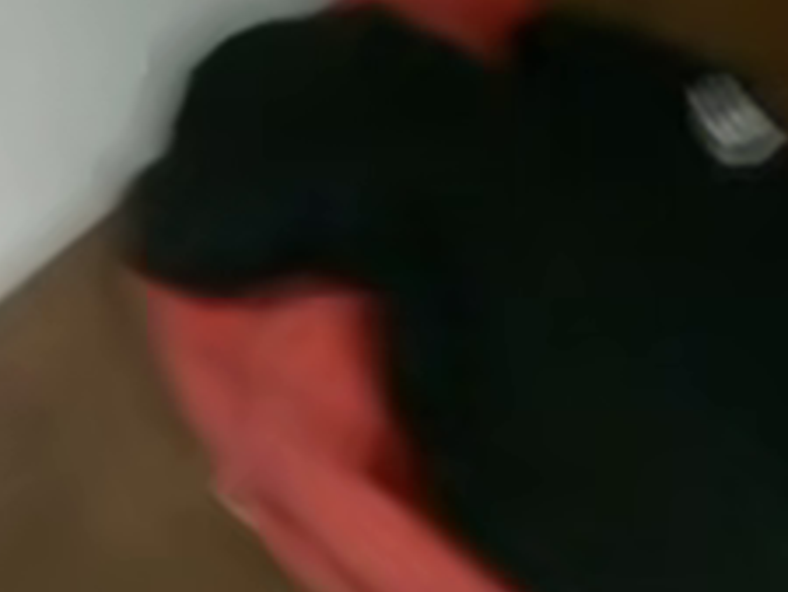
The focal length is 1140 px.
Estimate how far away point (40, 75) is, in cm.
45.4
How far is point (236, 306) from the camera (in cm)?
41.8
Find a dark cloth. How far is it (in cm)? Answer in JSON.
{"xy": [691, 418], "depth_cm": 31.8}
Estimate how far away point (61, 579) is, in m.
0.438
